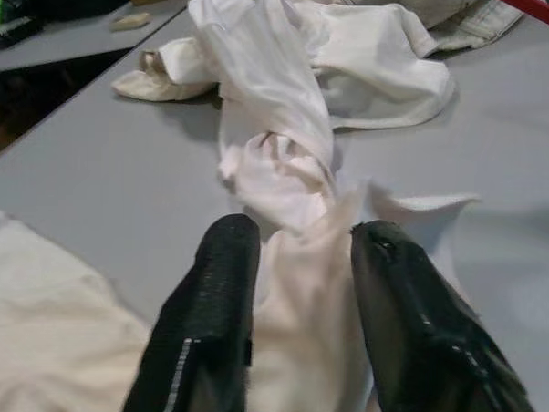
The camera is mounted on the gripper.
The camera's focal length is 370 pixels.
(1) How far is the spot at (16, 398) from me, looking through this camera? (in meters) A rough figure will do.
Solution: 0.20 meters
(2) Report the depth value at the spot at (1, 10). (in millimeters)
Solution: 1172 millimeters
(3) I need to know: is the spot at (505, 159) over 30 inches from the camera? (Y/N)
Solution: N
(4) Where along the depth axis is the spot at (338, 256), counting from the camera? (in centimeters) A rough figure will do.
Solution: 11 centimeters
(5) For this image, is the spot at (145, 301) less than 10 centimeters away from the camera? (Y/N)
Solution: N
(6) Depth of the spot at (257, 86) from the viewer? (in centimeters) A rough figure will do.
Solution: 33 centimeters
